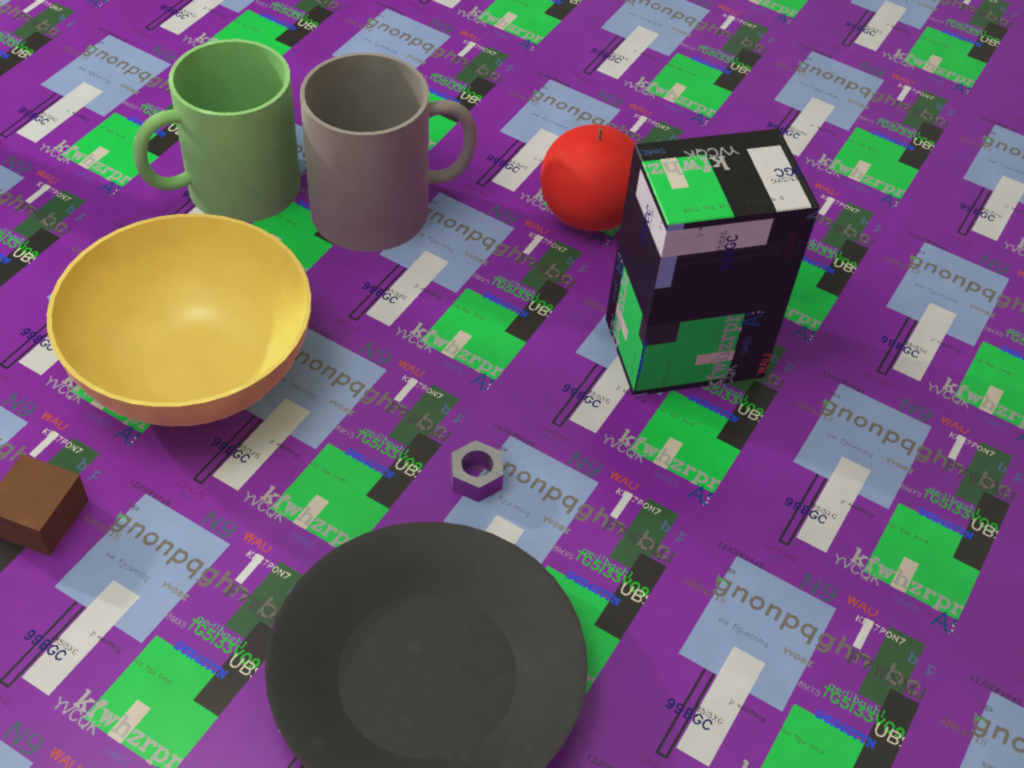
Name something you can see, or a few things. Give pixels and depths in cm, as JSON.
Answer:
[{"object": "mug", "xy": [373, 168], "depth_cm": 91.7}, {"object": "plate", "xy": [426, 654], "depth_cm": 77.5}]

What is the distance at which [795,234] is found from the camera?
81.2cm

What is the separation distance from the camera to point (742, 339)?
88.4cm

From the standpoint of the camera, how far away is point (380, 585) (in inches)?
31.37

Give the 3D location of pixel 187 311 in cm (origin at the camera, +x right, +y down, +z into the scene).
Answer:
(-22.7, -5.1, 92.5)

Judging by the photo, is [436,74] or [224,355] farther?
[436,74]

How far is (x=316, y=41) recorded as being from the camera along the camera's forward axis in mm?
1132

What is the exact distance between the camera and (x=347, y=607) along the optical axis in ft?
2.58

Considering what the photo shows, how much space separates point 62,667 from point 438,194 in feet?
1.48

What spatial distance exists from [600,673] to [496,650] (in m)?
0.06

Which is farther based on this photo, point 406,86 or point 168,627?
point 406,86

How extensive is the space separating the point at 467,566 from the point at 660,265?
217 millimetres

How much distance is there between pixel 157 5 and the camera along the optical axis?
45.30 inches

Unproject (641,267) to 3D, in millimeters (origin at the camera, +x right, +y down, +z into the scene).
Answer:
(83, -74, 845)

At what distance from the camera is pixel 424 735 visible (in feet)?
2.44

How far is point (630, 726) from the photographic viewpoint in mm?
758

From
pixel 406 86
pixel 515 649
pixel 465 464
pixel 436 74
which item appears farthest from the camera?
pixel 436 74

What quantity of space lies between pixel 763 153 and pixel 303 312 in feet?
1.03
